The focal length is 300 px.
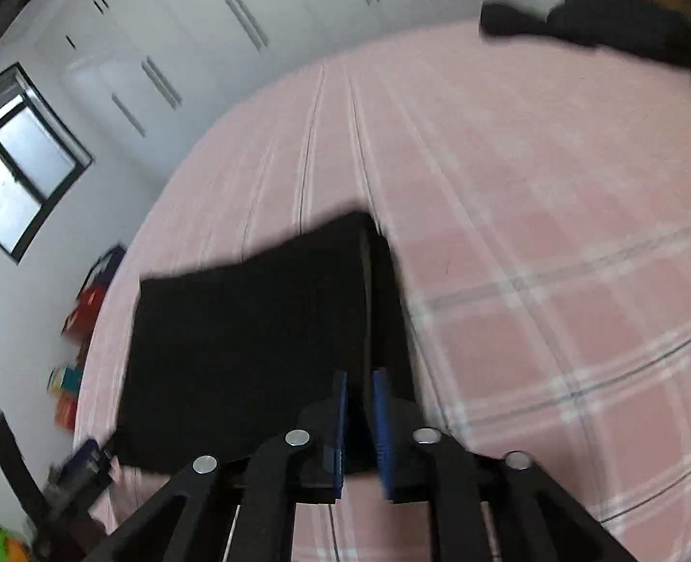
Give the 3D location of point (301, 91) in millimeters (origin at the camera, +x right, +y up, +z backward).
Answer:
(-138, 580, -785)

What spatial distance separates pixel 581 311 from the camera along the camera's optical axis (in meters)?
0.161

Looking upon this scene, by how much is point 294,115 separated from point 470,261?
0.592m

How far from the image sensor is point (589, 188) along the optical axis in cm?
21.0

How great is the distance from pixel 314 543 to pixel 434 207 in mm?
295

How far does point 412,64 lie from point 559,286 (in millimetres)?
680

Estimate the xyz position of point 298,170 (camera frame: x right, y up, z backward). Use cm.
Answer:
(-7.2, 16.7, -43.4)

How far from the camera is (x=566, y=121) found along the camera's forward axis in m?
0.275

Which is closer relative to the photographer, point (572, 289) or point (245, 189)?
point (572, 289)

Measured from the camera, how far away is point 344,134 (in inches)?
17.66

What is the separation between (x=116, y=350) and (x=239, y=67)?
1975mm

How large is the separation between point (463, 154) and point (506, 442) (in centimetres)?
29.3

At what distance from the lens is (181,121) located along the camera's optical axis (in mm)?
1810

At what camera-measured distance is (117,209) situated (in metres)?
1.894

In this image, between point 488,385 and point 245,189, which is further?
point 245,189

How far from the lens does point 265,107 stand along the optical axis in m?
0.837

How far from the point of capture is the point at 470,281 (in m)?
0.214

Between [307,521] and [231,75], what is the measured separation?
2265mm

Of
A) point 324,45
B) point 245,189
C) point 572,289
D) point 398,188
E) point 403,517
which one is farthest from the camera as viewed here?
point 324,45

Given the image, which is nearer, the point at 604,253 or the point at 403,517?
the point at 403,517

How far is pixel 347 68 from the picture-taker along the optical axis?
2.559 ft

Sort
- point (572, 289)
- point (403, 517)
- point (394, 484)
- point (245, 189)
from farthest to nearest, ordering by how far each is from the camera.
point (245, 189) > point (572, 289) > point (403, 517) > point (394, 484)

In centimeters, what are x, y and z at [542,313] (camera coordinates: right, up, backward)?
(13.4, -2.0, -17.5)
